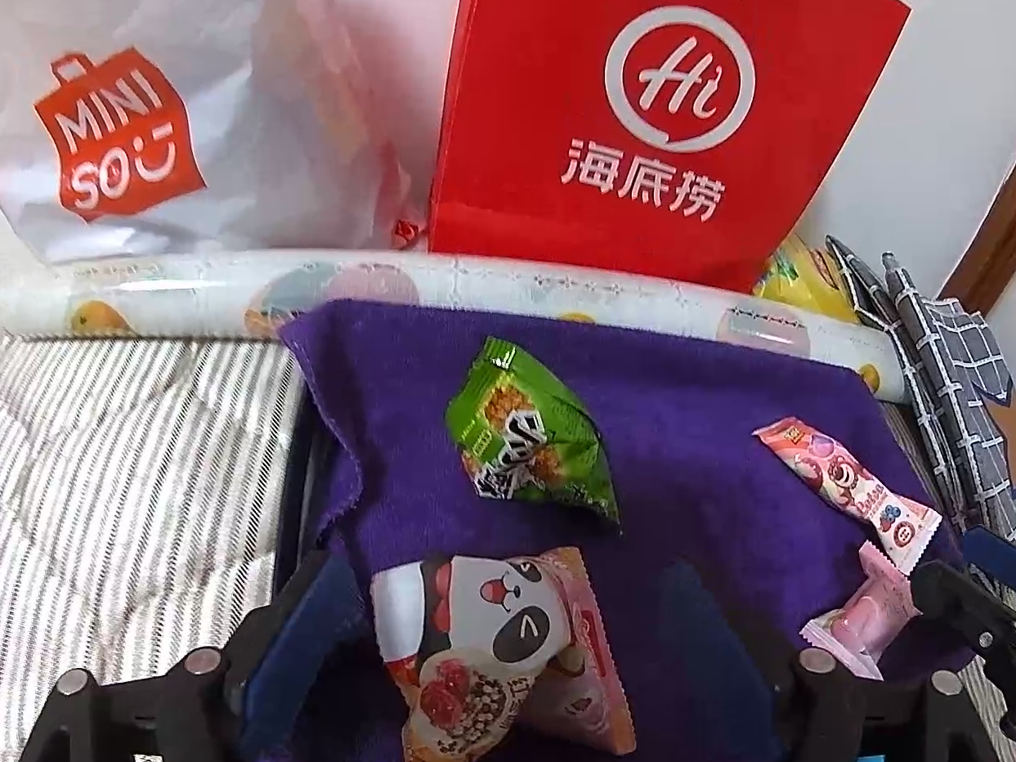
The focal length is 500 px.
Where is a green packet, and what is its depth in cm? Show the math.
Position in the image: (525, 434)
Endpoints: (469, 473), (587, 414)
Apparent size = sqrt((587 - 469)^2 + (473 - 414)^2) = 132 px
True size ≈ 4.9 cm
Distance from the camera = focal length * true size / apparent size = 500 * 4.9 / 132 = 18.6 cm
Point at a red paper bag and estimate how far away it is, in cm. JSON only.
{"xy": [665, 65], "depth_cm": 19.3}
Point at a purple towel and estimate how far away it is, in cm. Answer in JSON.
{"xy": [706, 497], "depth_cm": 22.3}
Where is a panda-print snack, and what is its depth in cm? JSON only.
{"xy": [484, 644], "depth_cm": 10.9}
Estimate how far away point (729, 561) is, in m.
0.203
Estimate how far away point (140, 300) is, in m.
0.189
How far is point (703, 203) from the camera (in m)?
0.256
